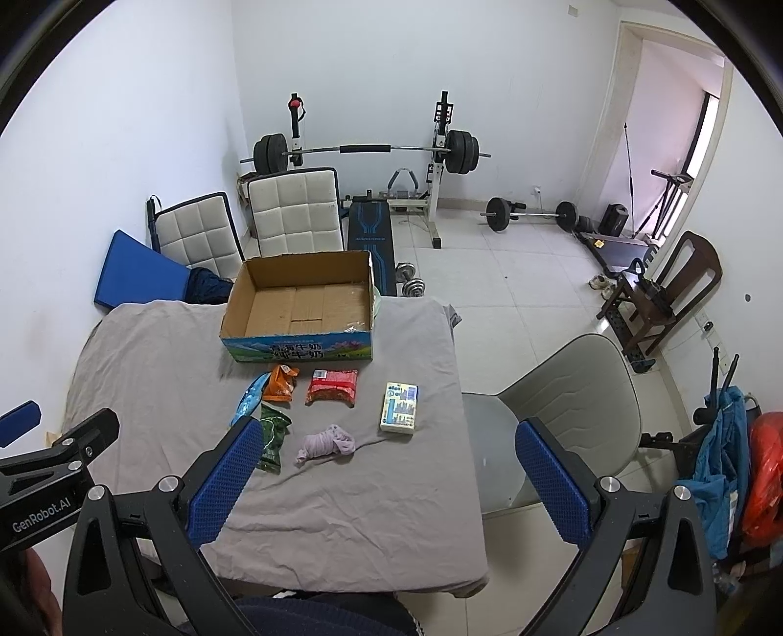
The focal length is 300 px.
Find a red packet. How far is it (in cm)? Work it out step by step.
Location: (333, 385)
Opposite edges: (308, 386), (356, 389)
Size in the image = sqrt((356 - 308)^2 + (389 - 386)^2) = 48 px
Real size: about 10.2 cm
Depth = focal length * real size / size in the image = 300 * 10.2 / 48 = 63.8 cm
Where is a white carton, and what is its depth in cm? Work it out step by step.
Location: (400, 409)
Opposite edges: (396, 433), (402, 383)
Size in the image = sqrt((402 - 396)^2 + (433 - 383)^2) = 50 px
Real size: about 10.2 cm
Depth = focal length * real size / size in the image = 300 * 10.2 / 50 = 61.2 cm
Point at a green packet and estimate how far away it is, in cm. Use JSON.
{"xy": [272, 436], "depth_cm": 52.9}
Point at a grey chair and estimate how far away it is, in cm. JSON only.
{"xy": [563, 421], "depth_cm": 69.2}
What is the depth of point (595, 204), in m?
2.33
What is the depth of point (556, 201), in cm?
241.9
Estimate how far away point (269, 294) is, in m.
0.78
